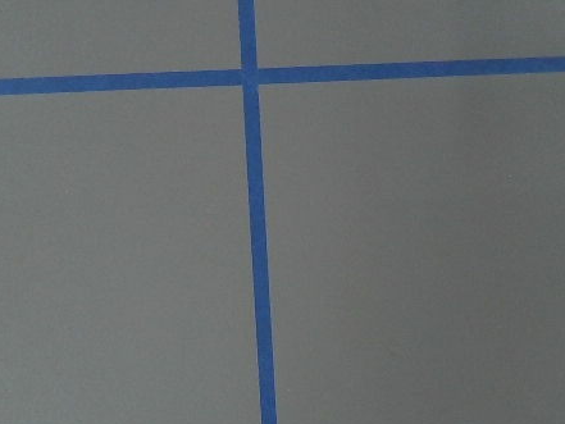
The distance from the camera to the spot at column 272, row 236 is 0.39 m.
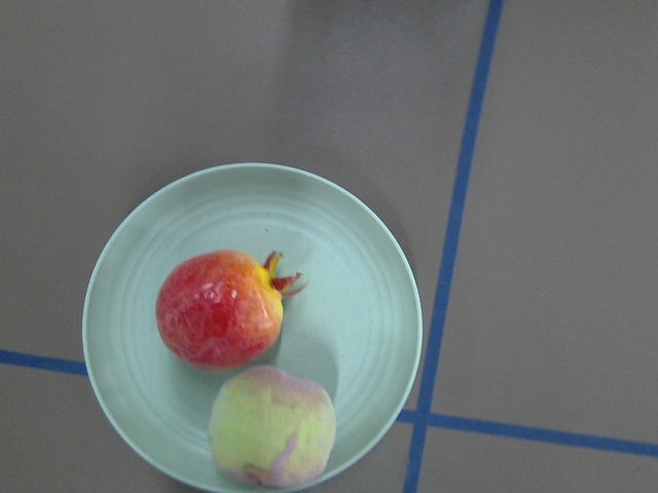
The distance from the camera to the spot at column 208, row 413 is 0.34 m.
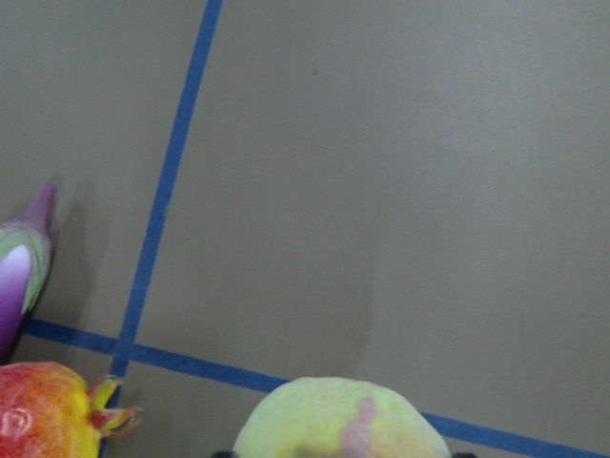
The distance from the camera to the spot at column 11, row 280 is 0.23 m.
